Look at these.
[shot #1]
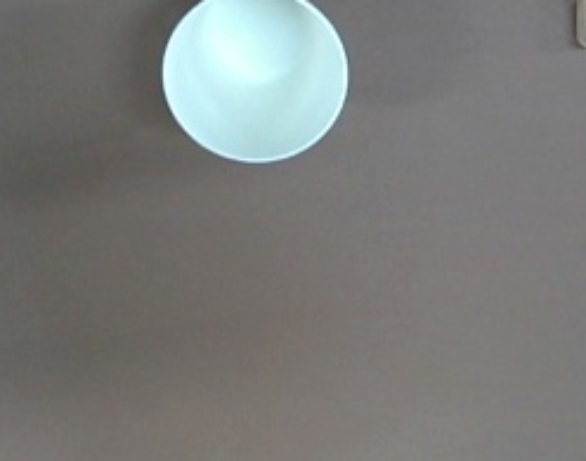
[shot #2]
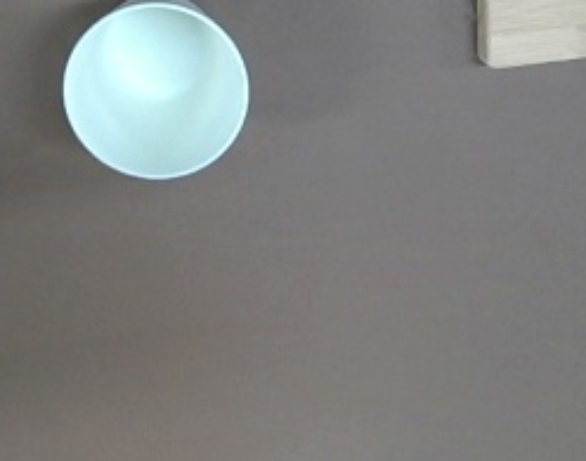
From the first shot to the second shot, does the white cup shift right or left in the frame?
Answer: left
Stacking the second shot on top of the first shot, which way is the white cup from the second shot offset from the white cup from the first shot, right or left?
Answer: left
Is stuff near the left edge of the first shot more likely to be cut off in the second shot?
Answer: yes
